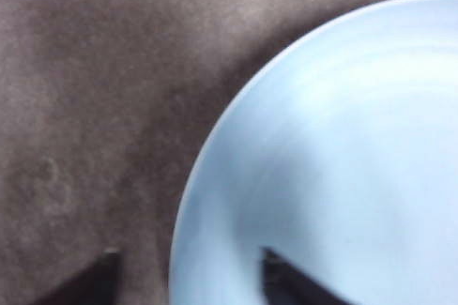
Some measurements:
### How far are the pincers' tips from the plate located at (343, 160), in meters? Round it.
0.08 meters.

